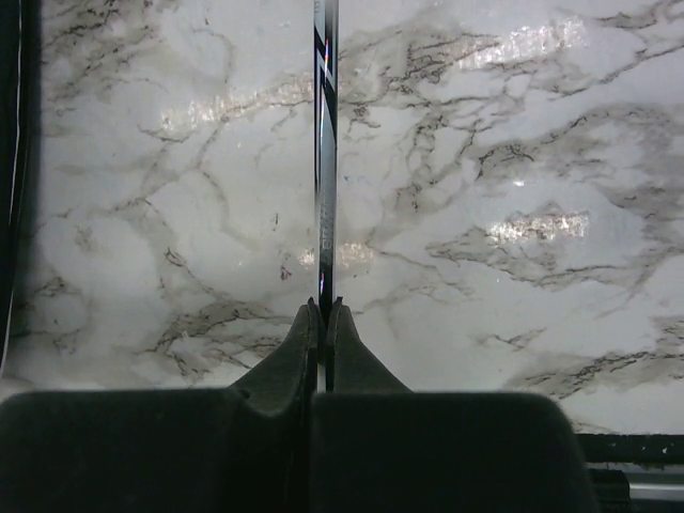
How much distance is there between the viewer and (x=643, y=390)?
217 mm

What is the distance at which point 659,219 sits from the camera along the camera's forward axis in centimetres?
19.0

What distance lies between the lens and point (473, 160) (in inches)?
7.82

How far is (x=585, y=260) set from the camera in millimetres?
203

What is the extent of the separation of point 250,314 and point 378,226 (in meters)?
0.10

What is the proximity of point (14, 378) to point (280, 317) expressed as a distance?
0.22 metres

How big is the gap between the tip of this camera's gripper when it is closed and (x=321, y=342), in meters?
0.04

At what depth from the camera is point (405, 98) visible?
0.20 m

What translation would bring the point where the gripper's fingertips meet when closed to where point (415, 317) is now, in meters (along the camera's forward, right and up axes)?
(0.080, 0.044, -0.013)

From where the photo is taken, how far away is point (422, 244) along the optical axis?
0.22 m

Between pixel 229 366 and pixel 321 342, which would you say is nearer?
pixel 321 342

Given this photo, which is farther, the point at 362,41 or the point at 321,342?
the point at 362,41

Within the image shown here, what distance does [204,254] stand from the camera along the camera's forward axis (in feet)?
0.80

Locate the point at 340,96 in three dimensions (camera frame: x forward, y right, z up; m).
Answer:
(0.201, -0.002, 0.078)

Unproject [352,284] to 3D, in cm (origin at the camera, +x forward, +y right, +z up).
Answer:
(23.1, 0.4, -1.4)

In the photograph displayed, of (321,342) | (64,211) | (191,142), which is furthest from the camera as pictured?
(64,211)

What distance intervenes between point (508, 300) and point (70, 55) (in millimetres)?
265

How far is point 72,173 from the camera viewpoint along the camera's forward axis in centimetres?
24.3

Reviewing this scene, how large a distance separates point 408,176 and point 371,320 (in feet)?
0.27

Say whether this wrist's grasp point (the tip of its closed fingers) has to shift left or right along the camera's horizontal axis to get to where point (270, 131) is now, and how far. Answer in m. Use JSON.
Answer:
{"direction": "left", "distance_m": 0.032}

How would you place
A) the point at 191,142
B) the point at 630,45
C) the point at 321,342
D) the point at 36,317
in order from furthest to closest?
the point at 36,317 > the point at 191,142 > the point at 630,45 > the point at 321,342

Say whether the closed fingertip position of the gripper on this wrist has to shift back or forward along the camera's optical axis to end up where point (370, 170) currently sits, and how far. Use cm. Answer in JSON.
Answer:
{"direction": "forward", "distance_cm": 6.0}

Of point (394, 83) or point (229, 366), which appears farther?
point (229, 366)

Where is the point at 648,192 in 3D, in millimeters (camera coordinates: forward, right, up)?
(188, 138, 30)

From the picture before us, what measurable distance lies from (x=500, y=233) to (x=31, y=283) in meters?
0.29

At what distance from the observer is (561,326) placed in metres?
0.21

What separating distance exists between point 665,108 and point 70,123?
0.975 ft
